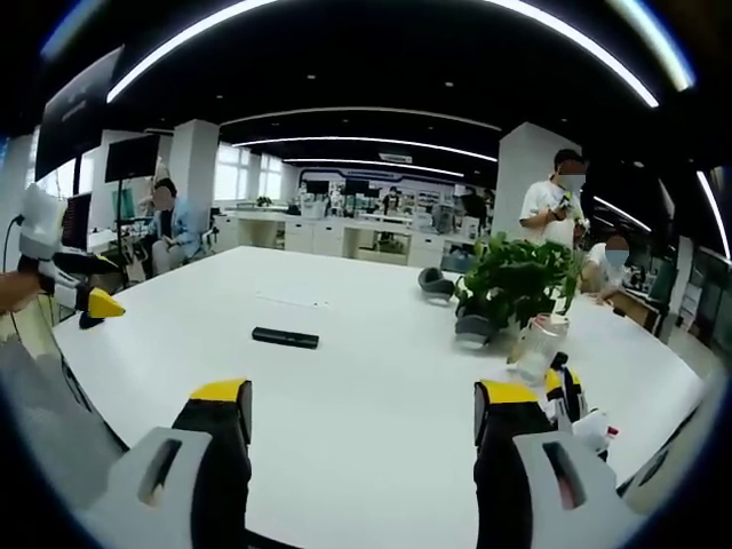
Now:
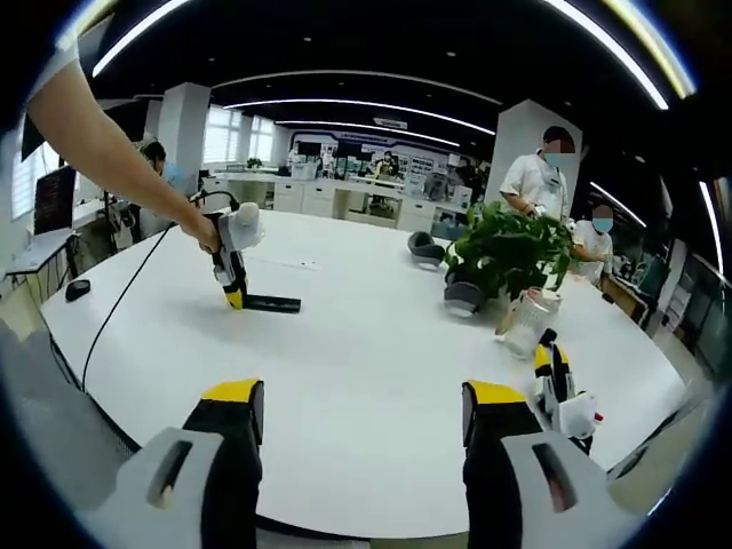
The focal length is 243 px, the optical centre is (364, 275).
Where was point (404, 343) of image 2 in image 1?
[417, 378]
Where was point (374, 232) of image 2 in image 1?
[385, 270]
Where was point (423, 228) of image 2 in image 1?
[433, 262]
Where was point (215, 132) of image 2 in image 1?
[225, 169]
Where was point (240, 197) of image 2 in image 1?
[251, 236]
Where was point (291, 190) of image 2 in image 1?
[301, 229]
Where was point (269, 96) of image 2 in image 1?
[276, 134]
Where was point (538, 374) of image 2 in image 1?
[549, 398]
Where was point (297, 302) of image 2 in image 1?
[315, 338]
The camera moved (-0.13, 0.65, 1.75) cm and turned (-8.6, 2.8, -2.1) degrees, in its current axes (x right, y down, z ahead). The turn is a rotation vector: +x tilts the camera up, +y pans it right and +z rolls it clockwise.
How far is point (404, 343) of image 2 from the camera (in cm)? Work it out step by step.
Match in image 1: (417, 378)
Lens distortion: too large to triangulate
Estimated depth: about 42.6 cm
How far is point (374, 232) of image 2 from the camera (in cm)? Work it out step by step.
Match in image 1: (385, 270)
Lens distortion: small
With the camera's turn undone = (385, 270) rotated by (8.6, -2.8, 2.1) degrees = (374, 234)
Shift in y = 234 - 232 = 2 px, too small to triangulate
Estimated depth: about 106.0 cm
